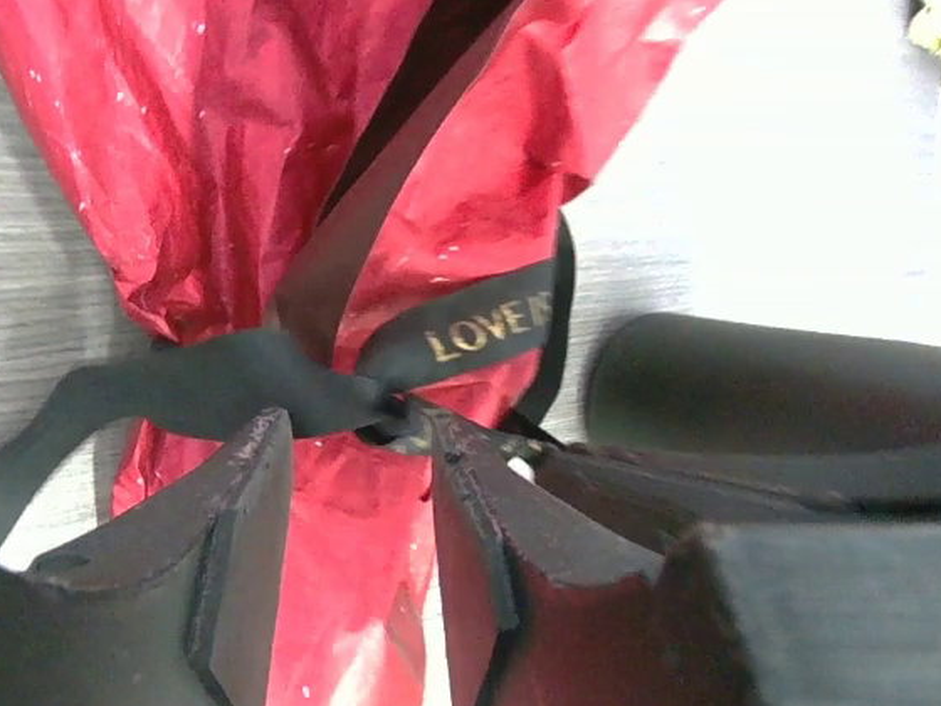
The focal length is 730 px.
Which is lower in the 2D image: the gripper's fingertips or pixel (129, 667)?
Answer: Pixel (129, 667)
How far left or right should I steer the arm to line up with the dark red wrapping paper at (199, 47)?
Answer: Left: 50 millimetres
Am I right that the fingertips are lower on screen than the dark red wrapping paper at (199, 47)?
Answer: Yes
